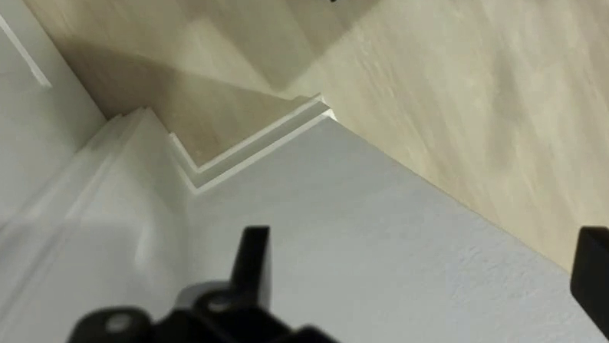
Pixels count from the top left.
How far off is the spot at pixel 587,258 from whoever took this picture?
6.0 in
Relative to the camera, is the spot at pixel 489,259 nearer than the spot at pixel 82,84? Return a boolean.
true
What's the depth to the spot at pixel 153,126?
49.7 in
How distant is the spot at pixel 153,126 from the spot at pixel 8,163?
21.1 in
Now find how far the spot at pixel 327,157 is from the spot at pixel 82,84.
25.2 in
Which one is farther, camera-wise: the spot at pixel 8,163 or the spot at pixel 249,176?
the spot at pixel 249,176
